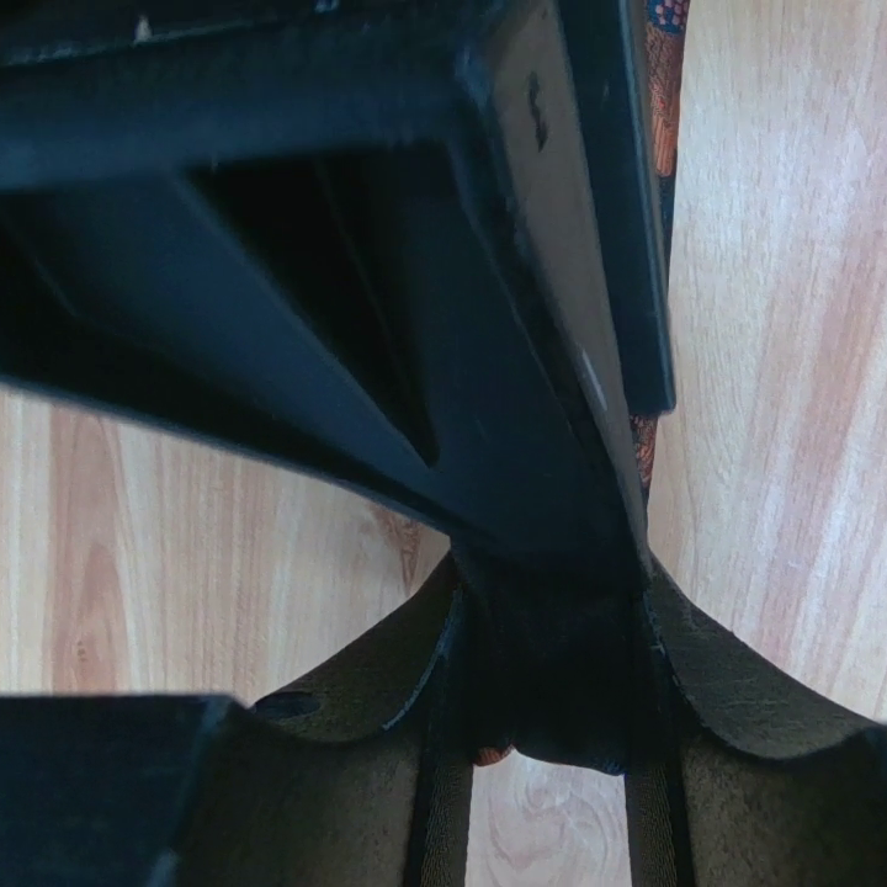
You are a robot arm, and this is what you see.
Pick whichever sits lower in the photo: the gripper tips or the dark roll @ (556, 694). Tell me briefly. The dark roll @ (556, 694) is lower in the photo.
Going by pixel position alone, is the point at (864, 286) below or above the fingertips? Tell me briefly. The point at (864, 286) appears above the fingertips in the image.
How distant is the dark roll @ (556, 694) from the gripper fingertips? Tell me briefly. Measured at the fingertips, my distance to the dark roll @ (556, 694) is 3.6 centimeters.
